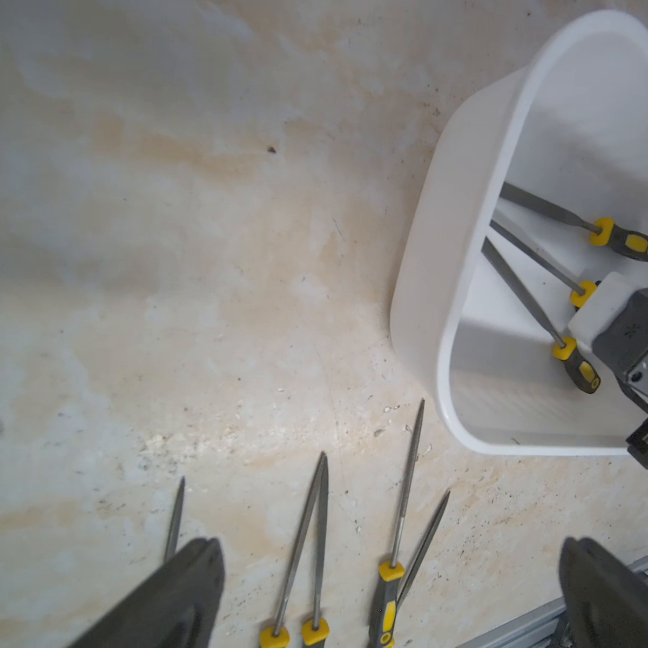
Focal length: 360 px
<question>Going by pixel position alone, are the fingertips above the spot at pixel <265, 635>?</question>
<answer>yes</answer>
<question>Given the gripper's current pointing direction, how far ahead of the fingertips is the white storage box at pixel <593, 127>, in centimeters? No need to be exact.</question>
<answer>15cm</answer>
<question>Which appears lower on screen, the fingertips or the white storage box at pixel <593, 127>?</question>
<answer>the fingertips</answer>
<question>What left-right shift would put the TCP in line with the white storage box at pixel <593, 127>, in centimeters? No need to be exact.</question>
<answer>right: 11cm</answer>
